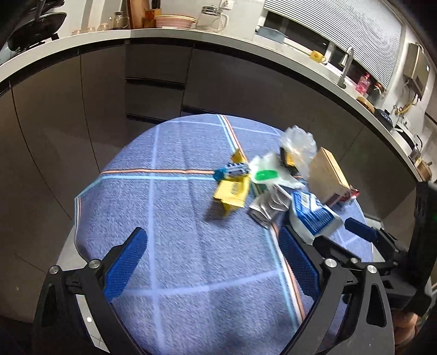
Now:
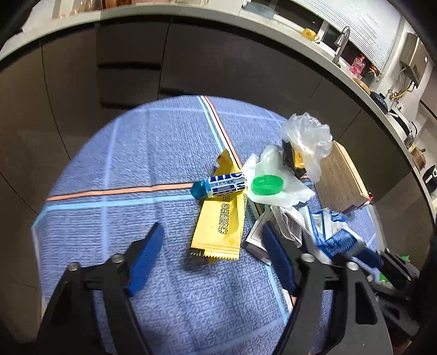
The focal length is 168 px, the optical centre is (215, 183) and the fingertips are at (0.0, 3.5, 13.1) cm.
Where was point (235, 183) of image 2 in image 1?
[243, 168]
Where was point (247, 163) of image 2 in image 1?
[252, 161]
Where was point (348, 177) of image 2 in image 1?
[329, 171]
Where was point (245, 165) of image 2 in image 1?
[251, 163]
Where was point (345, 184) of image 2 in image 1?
[327, 176]
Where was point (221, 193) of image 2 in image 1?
[233, 176]
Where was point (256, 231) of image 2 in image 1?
[256, 202]
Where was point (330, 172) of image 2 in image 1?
[315, 169]
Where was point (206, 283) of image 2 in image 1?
[220, 231]
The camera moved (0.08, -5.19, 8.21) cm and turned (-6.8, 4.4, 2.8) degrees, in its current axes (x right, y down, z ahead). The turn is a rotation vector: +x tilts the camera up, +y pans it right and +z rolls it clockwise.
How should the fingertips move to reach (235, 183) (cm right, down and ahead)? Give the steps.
Same point in image 1: (243, 168)
Lens distortion: small
Corrected for the turn = (243, 168) rotated by (6.8, -4.4, -2.8) degrees = (229, 147)
Disparity in y = 147 - 183 = -36 px
Pixels from centre = 147 - 183 = -36 px
Depth = (focal length · move down - pixels from centre · move ahead) / disparity = (168 · (-5.19) - (-36) · 8.21) / (-36) = (-871.92 - (-295.56)) / (-36) = -576.36 / (-36) = 16.0 cm
Right of the camera = (x - centre x) · depth / focal length = (235 - 215) · 16.0 / 168 = 1.9 cm
Down from the camera = (y - centre y) · depth / focal length = (183 - 183) · 16.0 / 168 = 0.0 cm
From the fingertips = (right, down, depth) - fingertips = (1.9, 0.0, 16.0) - (0.0, 3.5, 13.1) = (1.9, -3.5, 2.9) cm
Would the fingertips close on that exact spot? no
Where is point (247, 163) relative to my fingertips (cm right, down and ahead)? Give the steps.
Same point in image 1: (252, 161)
Lens distortion: small
Corrected for the turn = (252, 161) rotated by (6.8, -4.4, -2.8) degrees = (238, 139)
Disparity in y = 139 - 163 = -24 px
Pixels from centre = 139 - 183 = -44 px
Depth = (focal length · move down - pixels from centre · move ahead) / disparity = (168 · (-5.19) - (-44) · 8.21) / (-24) = (-871.92 - (-361.24)) / (-24) = -510.68 / (-24) = 21.3 cm
Right of the camera = (x - centre x) · depth / focal length = (247 - 215) · 21.3 / 168 = 4.1 cm
Down from the camera = (y - centre y) · depth / focal length = (163 - 183) · 21.3 / 168 = -2.5 cm
From the fingertips = (right, down, depth) - fingertips = (4.1, -2.5, 21.3) - (0.0, 3.5, 13.1) = (4.1, -6.0, 8.2) cm
Would the fingertips close on that exact spot? no
